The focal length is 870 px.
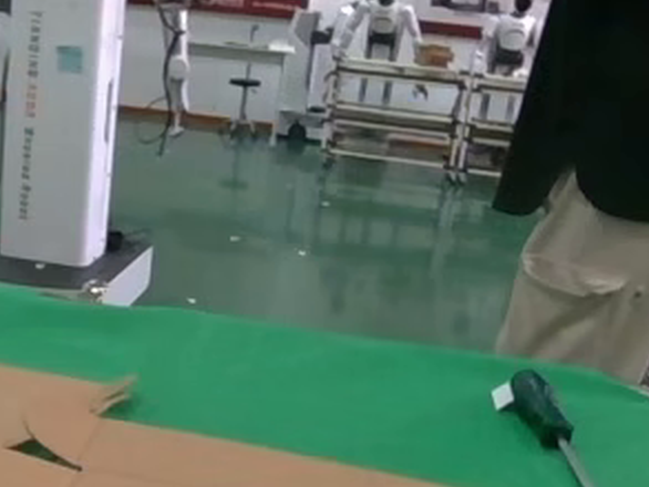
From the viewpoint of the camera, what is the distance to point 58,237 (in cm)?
247.6

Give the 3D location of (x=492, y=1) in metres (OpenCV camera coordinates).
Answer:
(1.142, -1.674, 6.312)

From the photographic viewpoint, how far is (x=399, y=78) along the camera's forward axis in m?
6.059

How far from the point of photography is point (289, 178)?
5.465 meters

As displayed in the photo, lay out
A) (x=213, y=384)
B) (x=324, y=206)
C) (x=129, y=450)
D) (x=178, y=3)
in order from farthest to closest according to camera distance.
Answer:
(x=324, y=206) > (x=178, y=3) > (x=213, y=384) > (x=129, y=450)

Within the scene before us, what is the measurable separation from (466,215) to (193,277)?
2.172 metres

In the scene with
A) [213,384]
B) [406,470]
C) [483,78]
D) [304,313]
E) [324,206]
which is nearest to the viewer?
[406,470]

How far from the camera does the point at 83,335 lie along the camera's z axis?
0.725 meters

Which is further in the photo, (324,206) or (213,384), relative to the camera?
(324,206)

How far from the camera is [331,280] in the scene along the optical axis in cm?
359.1

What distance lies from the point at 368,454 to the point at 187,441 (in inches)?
6.98

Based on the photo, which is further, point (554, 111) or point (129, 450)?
point (554, 111)

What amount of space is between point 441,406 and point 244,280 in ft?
9.062

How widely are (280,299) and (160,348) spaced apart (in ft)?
8.342

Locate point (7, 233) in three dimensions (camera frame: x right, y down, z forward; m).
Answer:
(-0.930, -0.030, 2.460)

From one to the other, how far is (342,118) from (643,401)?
5352 millimetres

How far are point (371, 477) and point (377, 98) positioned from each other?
578.0 cm

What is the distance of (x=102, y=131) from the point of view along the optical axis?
2.488m

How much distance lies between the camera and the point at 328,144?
19.693 ft

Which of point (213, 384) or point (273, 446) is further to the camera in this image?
point (213, 384)

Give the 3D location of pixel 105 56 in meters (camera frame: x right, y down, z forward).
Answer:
(-0.622, -0.531, 2.428)

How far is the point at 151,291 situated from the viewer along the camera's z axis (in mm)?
3157

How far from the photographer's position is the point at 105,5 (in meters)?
2.364
